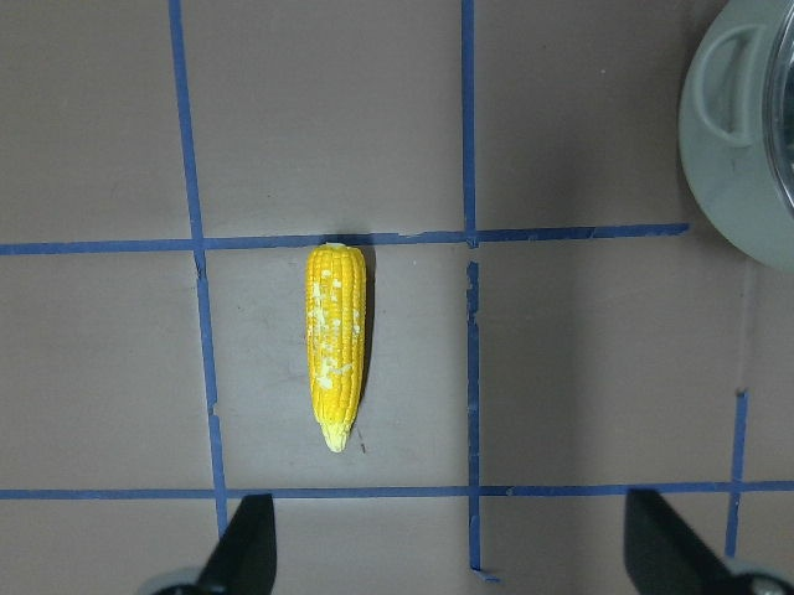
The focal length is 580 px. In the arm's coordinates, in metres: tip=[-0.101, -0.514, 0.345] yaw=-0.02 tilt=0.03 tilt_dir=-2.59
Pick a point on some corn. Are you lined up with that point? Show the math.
Corn: at (335, 265)
Going straight down, the gripper lands at: (428, 312)
Gap right in the image ≈ -0.074 m
Gap up in the image ≈ 0.046 m
Image right, in the arm's axes = (cos(yaw), sin(yaw)) = (cos(-0.02), sin(-0.02)) = (1.000, -0.020)
Image up, in the arm's axes = (-sin(yaw), cos(yaw)) = (0.020, 1.000)
Move = gap right × image right + gap up × image up = -0.074 × (1.000, -0.020) + 0.046 × (0.020, 1.000) = (-0.073, 0.047) m
New position = tip + move = (-0.101, -0.514) + (-0.073, 0.047) = (-0.174, -0.467) m
Length of the move = √((-0.073)² + 0.047²) = 0.087 m
Lined up (within 0.02 m)? 0.087 ≥ 0.02, so no
